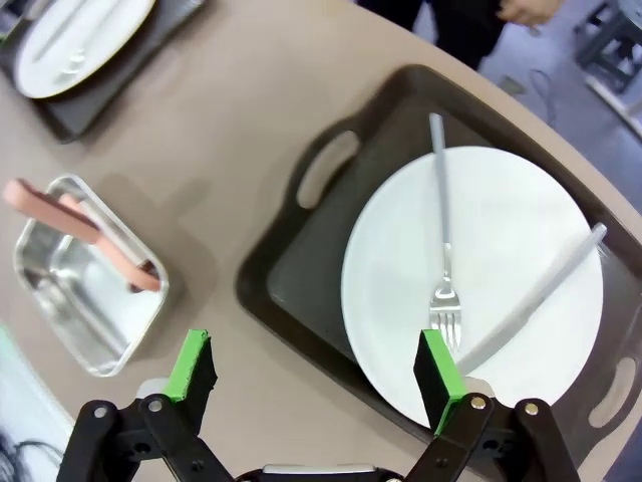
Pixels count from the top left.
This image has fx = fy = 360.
Question: How far is the surface at (145, 122) from where the picture was taken?
Answer: 36.7 cm.

Question: between the surface at (397, 386) and the surface at (416, 132) which is further from camera
Answer: The surface at (416, 132).

Question: What's the depth of the surface at (460, 203) in this frame?
Answer: 31.6 cm.

Question: How far from the surface at (296, 108) is the surface at (339, 300)?
Answer: 19.9 cm.

Question: Range to the surface at (339, 300)?
Answer: 32.1 cm.

Question: What's the depth to the surface at (290, 205)?
Answer: 31.5 cm.

